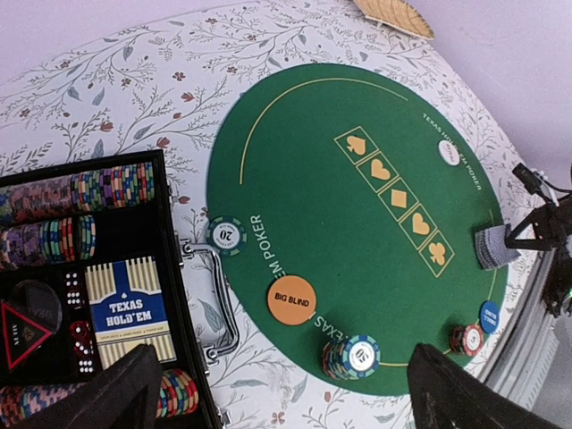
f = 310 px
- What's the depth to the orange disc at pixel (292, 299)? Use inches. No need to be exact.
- Around 11 in.
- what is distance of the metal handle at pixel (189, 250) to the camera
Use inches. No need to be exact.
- Around 10 in.
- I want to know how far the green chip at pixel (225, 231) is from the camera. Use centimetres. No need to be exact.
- Around 29 cm.
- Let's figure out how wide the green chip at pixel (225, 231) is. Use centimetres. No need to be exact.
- Around 4 cm.
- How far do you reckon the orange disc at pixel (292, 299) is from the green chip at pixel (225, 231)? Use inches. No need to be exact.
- Around 4 in.
